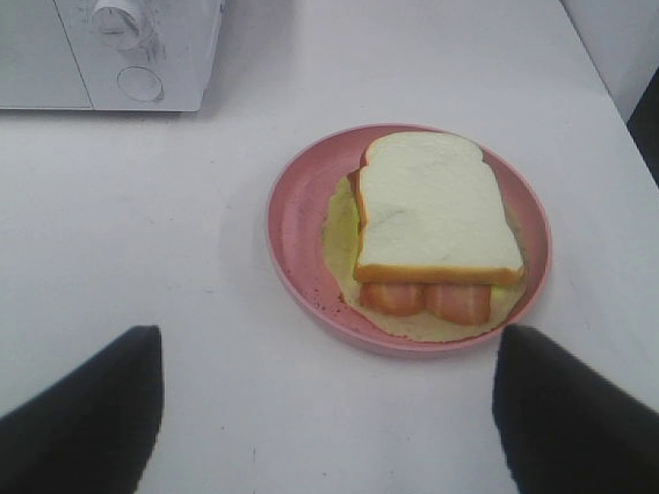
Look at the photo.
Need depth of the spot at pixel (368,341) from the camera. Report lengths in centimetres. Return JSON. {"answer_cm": 37.7}
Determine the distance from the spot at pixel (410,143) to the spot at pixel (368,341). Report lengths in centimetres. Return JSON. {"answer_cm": 15.9}
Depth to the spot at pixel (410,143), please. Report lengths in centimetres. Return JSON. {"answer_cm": 44.2}
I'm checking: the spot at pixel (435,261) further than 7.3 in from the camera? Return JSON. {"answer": true}
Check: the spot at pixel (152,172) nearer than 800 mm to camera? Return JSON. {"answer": true}
